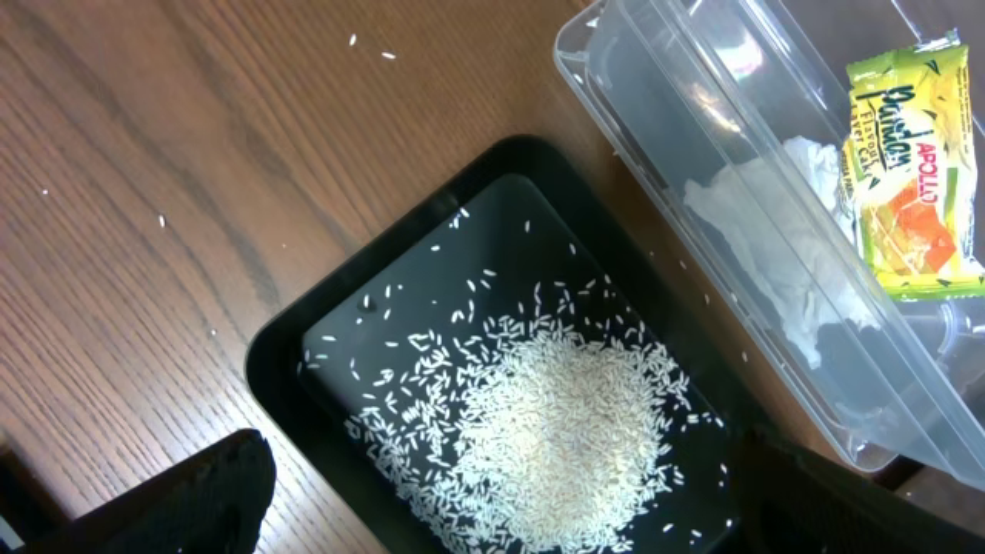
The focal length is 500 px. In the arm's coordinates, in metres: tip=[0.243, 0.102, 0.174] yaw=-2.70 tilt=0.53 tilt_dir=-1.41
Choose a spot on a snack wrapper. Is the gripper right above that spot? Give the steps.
Snack wrapper: at (908, 153)
Going straight down, the gripper lands at: (441, 355)
Gap right in the picture: about 0.233 m
Gap up in the picture: about 0.108 m
Picture right, in the arm's axes = (cos(yaw), sin(yaw)) = (cos(-2.70), sin(-2.70)) = (-0.904, -0.427)
Picture up, in the arm's axes = (-sin(yaw), cos(yaw)) = (0.427, -0.904)
Move = gap right * picture right + gap up * picture up = 0.233 * (-0.904, -0.427) + 0.108 * (0.427, -0.904) = (-0.165, -0.197) m
Target = tip + move = (0.243, 0.102) + (-0.165, -0.197) = (0.078, -0.095) m
Distance to move = sqrt((-0.165)^2 + (-0.197)^2) = 0.257 m
Lined up (within 0.02 m)? 0.257 >= 0.02, so no
